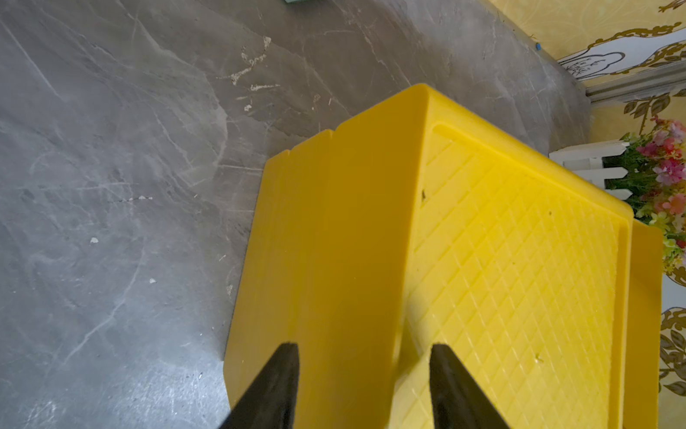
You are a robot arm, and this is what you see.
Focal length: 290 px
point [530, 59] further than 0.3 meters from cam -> Yes.
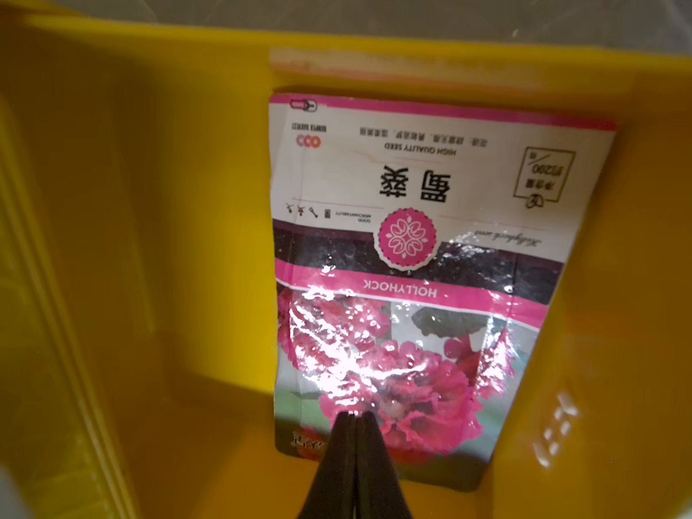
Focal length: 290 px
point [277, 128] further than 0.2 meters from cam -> No.
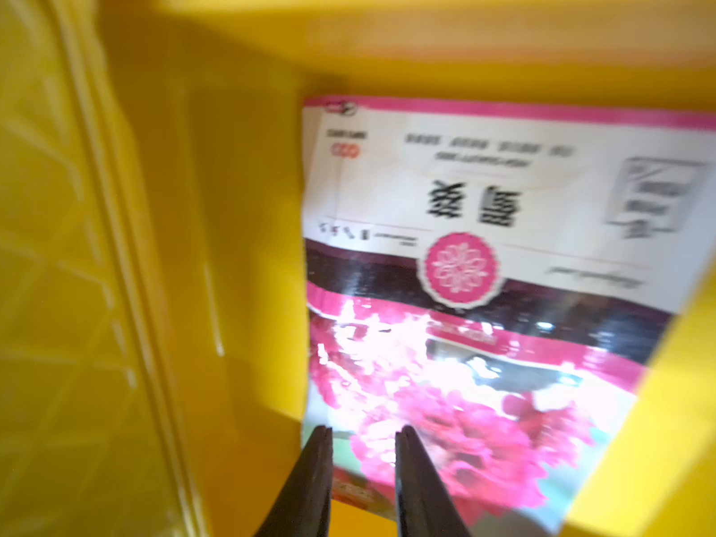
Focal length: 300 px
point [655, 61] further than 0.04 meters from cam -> Yes.
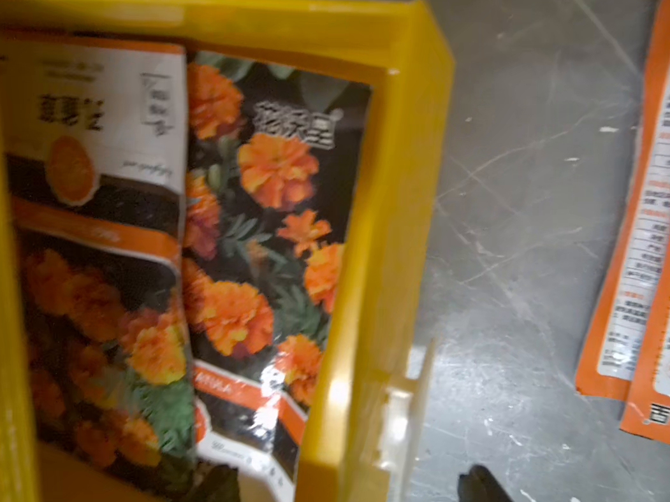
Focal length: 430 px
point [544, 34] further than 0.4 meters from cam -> No.
